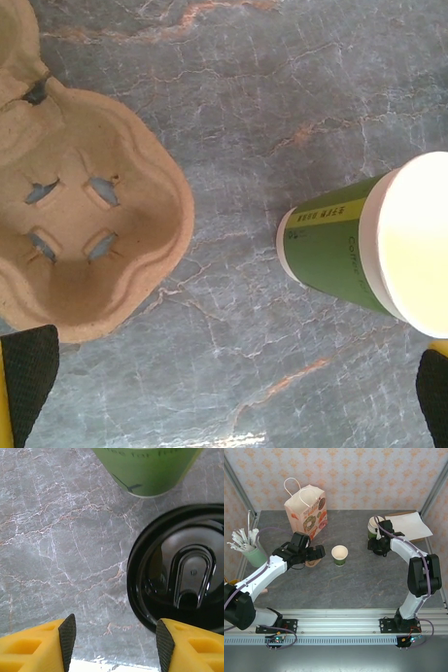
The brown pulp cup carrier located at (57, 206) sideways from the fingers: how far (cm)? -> left: 9.8 centimetres
